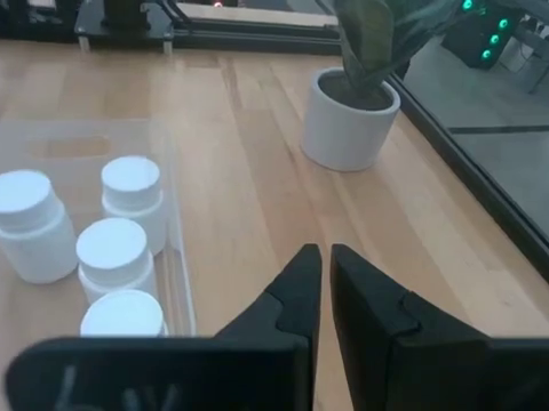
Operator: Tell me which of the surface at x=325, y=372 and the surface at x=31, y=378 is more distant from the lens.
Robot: The surface at x=325, y=372
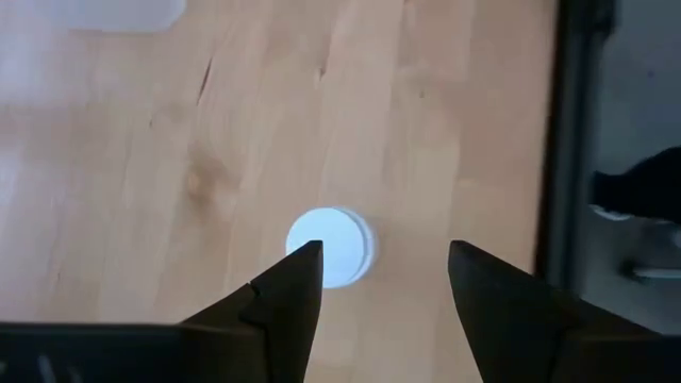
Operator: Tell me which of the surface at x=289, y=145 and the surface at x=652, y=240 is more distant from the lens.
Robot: The surface at x=652, y=240
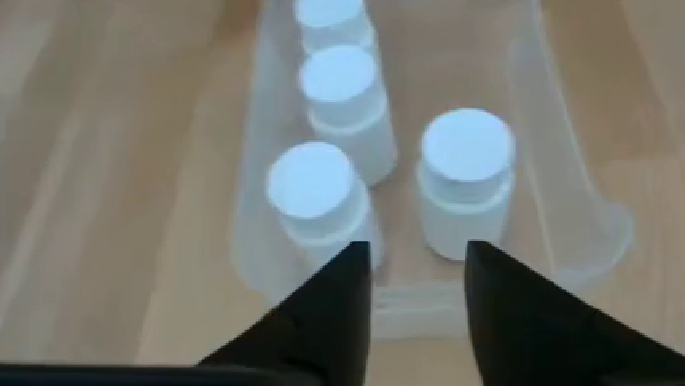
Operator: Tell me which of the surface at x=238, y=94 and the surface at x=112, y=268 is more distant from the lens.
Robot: The surface at x=238, y=94
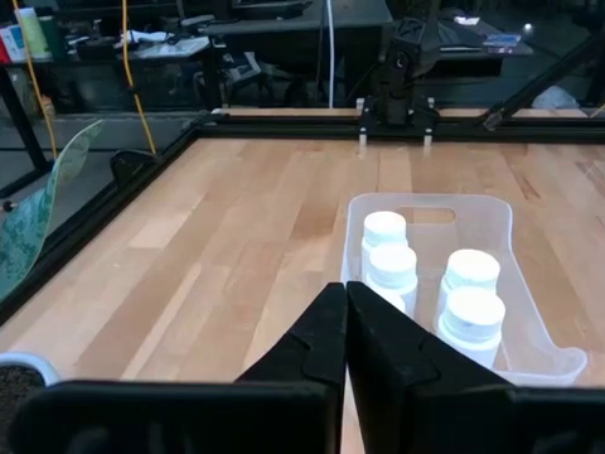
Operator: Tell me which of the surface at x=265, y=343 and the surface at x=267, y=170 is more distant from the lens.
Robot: The surface at x=267, y=170
